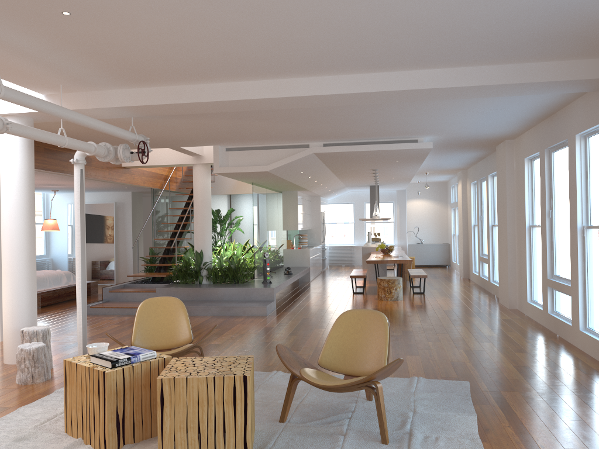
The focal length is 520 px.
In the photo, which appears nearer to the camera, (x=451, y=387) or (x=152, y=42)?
(x=152, y=42)

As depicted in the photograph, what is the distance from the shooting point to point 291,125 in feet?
22.2

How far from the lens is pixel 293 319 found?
25.4 feet

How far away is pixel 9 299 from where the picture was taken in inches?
215

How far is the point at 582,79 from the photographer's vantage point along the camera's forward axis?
4502 millimetres

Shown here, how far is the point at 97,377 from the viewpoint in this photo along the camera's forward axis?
129 inches

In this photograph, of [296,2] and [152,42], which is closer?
[296,2]

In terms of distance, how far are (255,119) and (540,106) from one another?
10.8ft

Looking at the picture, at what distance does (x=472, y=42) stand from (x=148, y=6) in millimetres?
2420

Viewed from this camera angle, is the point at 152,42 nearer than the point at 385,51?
Yes

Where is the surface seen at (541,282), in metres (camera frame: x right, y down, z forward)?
(3.38, 0.81, 7.24)

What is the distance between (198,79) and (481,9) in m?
2.60

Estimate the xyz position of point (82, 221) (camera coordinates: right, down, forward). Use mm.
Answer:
(-2358, -29, 5628)

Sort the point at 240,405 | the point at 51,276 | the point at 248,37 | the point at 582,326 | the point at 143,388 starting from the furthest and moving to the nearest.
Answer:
the point at 51,276, the point at 582,326, the point at 248,37, the point at 143,388, the point at 240,405

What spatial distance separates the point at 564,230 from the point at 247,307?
460cm

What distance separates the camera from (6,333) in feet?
18.0

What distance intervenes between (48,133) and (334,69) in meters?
2.65

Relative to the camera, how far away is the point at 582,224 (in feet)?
18.5

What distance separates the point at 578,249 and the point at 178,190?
907 cm

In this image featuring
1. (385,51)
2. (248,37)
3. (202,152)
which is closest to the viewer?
(248,37)

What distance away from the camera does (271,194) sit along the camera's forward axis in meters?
11.9

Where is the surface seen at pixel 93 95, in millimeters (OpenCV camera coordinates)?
(-2078, -1300, 5227)

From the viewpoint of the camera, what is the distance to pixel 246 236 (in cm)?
1388
